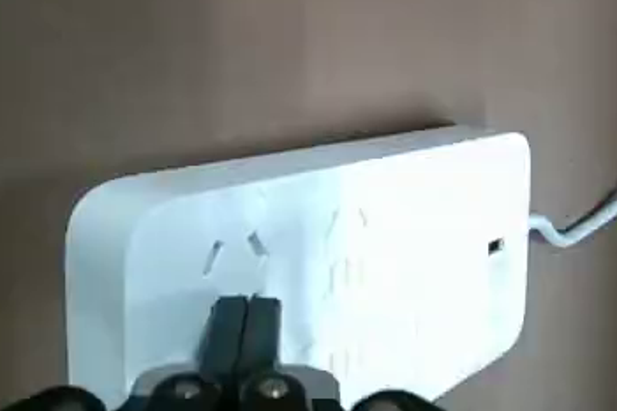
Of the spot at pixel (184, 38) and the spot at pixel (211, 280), the spot at pixel (184, 38) is lower.
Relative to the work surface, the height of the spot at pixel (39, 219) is 0.0 centimeters.
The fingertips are 3.6 centimeters off the work surface.
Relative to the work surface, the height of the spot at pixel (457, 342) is 3.0 centimeters.
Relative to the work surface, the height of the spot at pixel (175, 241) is 2.6 centimeters.
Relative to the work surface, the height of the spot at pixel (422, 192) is 2.9 centimeters.
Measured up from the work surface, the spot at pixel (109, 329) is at 1.9 centimeters.
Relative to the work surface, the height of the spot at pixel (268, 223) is 2.7 centimeters.
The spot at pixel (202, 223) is 2.6 centimeters above the work surface.
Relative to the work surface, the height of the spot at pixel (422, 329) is 3.0 centimeters.
